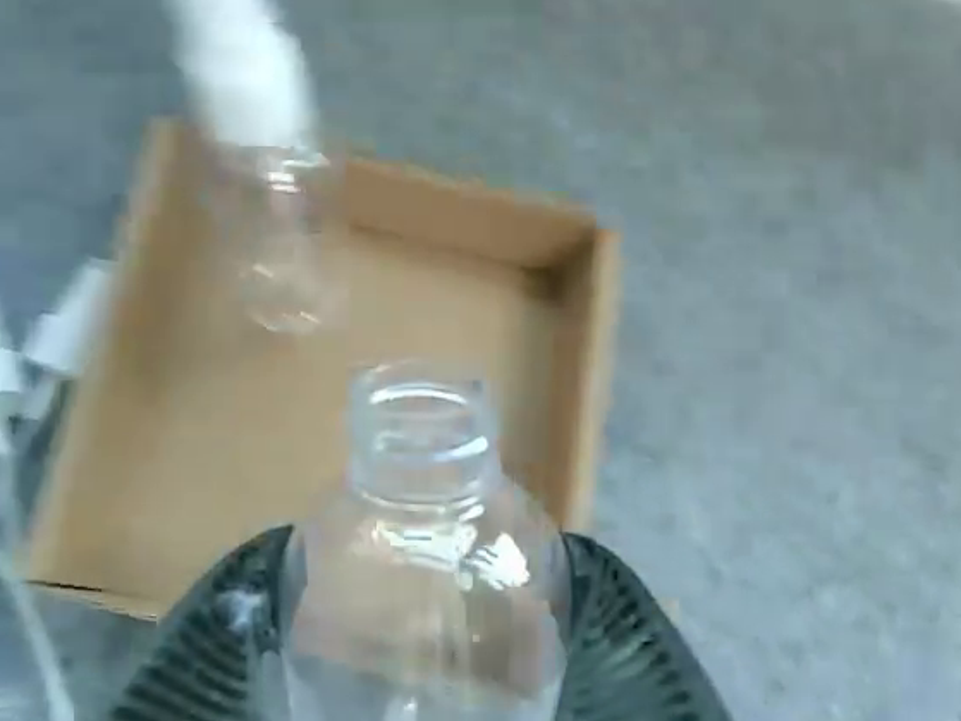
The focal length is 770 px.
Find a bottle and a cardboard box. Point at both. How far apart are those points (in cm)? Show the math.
Bottle: pixel (269, 179), depth ≈ 19.2 cm
Cardboard box: pixel (203, 437), depth ≈ 26.5 cm
Gap in the image plane ≈ 7.7 cm
Depth gap = 26.5 − 19.2 = 7.3 cm
Distance = √(gap in the image plane² + depth gap²) = √(7.7² + 7.3²) = 10.6 cm
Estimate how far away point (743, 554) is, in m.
0.28
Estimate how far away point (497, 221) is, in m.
0.27
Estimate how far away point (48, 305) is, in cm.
27.1
